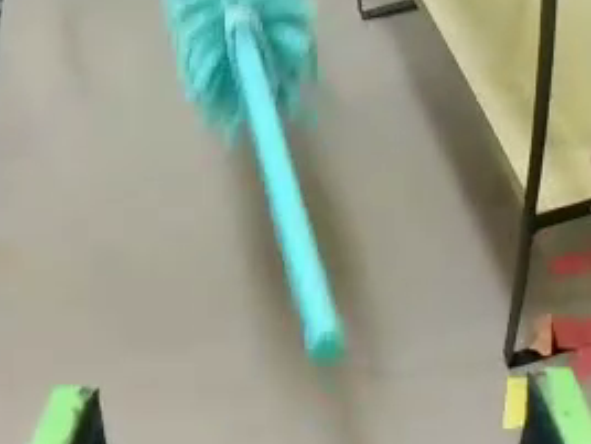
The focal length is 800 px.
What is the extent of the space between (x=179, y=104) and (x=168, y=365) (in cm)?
27.1

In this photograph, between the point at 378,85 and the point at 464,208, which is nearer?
the point at 464,208

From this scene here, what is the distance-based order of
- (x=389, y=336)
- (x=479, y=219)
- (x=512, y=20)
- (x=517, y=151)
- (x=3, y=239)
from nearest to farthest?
(x=517, y=151) → (x=512, y=20) → (x=389, y=336) → (x=479, y=219) → (x=3, y=239)

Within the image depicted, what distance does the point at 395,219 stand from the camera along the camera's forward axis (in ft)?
2.011

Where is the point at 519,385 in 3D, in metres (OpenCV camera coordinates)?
(0.149, 0.110, 0.511)

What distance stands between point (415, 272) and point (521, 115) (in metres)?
0.174

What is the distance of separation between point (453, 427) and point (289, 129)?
0.306 meters

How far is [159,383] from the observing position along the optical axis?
21.89 inches

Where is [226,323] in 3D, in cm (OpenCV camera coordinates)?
(-5.0, 7.5, 57.9)

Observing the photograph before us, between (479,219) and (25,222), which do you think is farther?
(25,222)

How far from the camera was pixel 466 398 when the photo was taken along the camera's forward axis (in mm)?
513

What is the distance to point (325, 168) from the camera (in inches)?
25.80

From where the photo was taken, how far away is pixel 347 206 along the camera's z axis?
0.628 m

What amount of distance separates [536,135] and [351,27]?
44.3 centimetres

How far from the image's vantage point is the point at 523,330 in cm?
53.5

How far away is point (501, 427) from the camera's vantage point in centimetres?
49.6

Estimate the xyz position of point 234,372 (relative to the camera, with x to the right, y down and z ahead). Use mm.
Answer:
(-42, 106, 553)

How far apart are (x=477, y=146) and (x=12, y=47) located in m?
0.522

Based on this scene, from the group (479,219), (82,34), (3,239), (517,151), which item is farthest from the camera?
(82,34)

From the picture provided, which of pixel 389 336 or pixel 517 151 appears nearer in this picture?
pixel 517 151

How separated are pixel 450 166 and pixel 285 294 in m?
0.173

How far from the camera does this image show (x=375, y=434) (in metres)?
0.508

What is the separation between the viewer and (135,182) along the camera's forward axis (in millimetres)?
679
